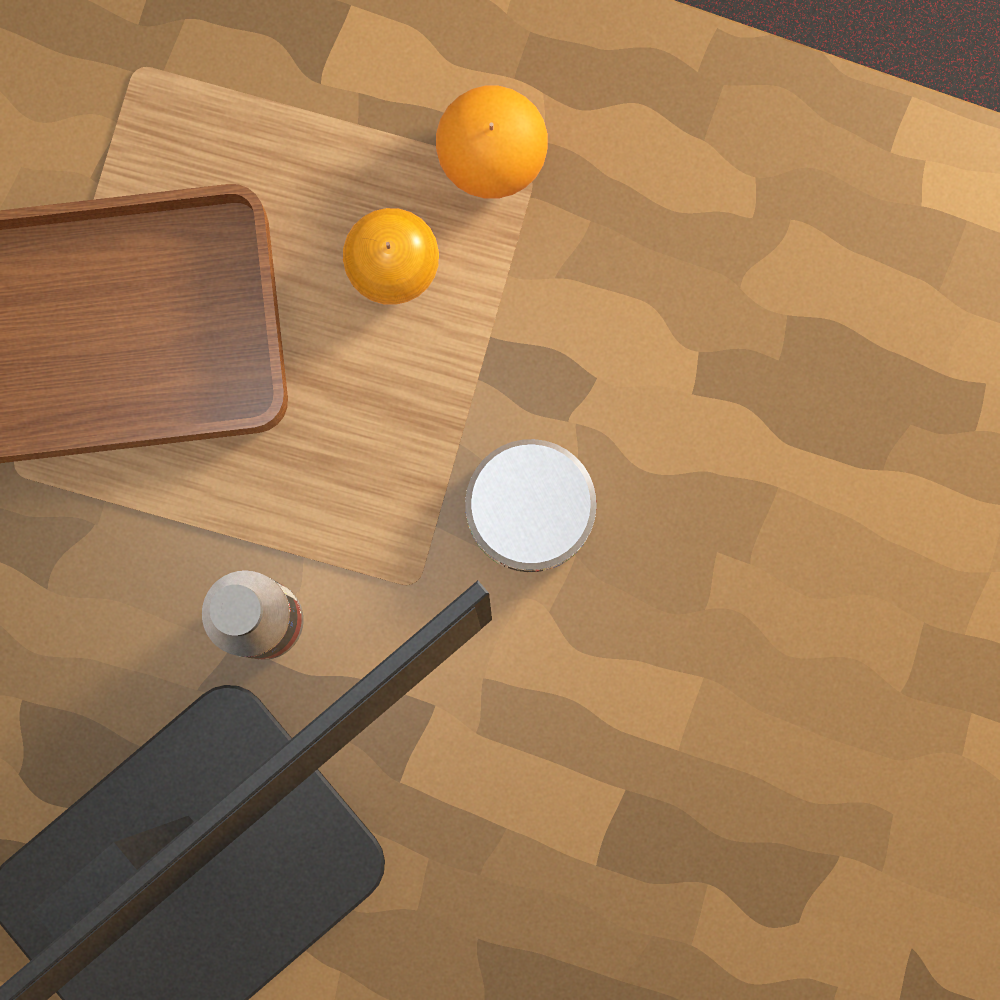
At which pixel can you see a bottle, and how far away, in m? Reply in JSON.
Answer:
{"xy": [252, 616], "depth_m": 1.265}

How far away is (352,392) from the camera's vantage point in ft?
4.69

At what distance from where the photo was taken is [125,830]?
1396 millimetres

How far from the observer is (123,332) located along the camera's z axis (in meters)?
1.43

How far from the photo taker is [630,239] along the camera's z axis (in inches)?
56.81

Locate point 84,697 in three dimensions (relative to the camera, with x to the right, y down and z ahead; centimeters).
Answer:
(-27.3, 13.0, 141.4)

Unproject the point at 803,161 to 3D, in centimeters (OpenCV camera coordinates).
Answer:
(20.4, -22.7, 144.8)

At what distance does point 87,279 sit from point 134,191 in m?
0.07

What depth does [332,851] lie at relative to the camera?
139.5 centimetres

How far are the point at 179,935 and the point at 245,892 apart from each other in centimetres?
5.0

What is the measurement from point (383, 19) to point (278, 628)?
0.43 metres

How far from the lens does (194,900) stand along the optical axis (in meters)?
1.39

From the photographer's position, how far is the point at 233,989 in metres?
1.39

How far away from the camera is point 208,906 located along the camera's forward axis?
1392 millimetres

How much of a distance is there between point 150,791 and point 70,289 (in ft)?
1.10
